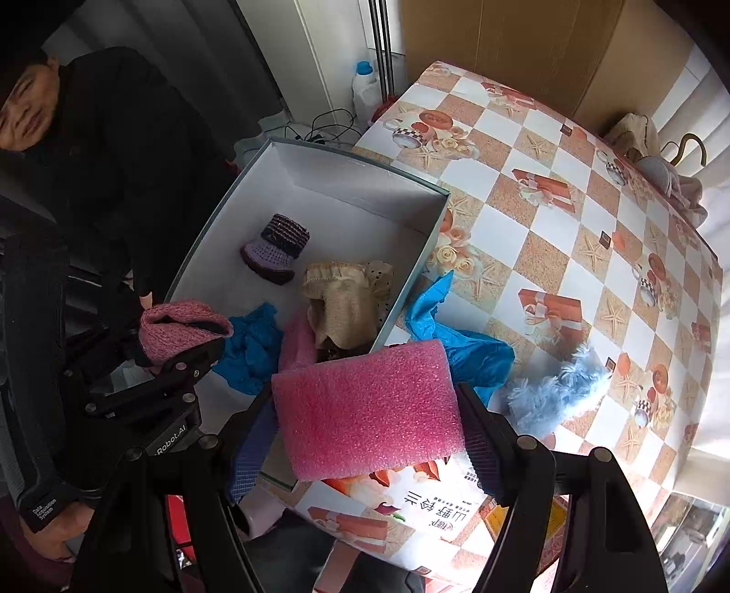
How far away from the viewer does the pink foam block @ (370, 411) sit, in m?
0.100 m
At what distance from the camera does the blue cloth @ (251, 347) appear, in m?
0.268 m
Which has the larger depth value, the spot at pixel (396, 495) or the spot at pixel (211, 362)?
the spot at pixel (396, 495)
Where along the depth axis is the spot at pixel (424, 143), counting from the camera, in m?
0.338 m
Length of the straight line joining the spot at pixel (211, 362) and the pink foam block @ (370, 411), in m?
0.122 m
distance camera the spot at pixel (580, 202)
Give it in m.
0.296 m
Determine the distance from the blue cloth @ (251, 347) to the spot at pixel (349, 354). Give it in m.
0.108 m
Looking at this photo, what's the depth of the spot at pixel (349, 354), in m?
0.234 m
